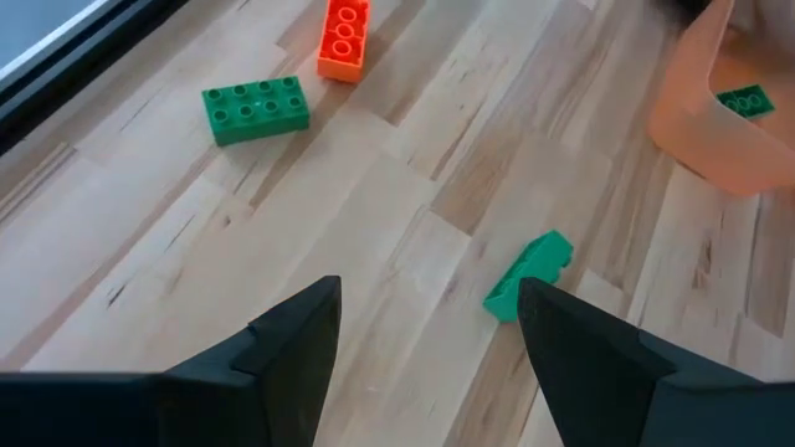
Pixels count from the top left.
Question: Suppose the robot is aiming for the small green studded plastic brick located at [749, 103] but is positioned above the green block located at [257, 109] by mistake. To fix this, should it move right or left?
Answer: right

Question: If someone meant to list the green block located at [257, 109] and the small green studded plastic brick located at [749, 103] from left to right but mistakenly went right to left, which would they name first, the small green studded plastic brick located at [749, 103] or the green block located at [257, 109]?
Answer: the small green studded plastic brick

